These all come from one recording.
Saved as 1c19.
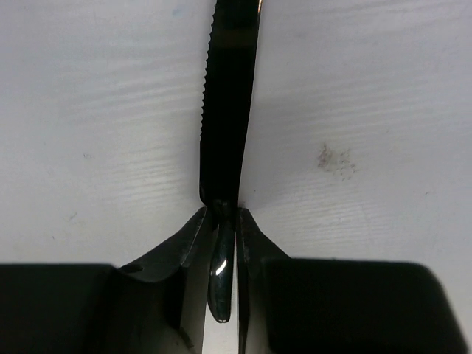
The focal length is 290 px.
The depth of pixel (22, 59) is 0.103 meters.
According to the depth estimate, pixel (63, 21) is 0.097 meters from the camera.
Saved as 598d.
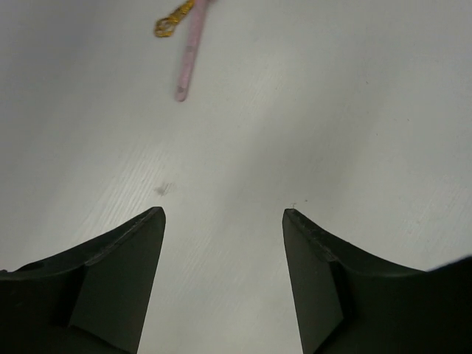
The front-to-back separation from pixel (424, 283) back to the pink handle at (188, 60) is 0.270 meters.
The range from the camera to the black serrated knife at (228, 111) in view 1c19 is 0.114 meters.
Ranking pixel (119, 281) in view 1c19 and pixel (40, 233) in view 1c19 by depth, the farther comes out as pixel (40, 233) in view 1c19.
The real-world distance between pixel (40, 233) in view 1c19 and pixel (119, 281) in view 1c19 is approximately 0.144 meters.
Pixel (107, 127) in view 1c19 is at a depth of 0.119 meters.
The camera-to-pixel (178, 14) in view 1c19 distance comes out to 0.097 meters.
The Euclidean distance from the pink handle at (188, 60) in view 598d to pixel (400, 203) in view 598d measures 0.300 meters.
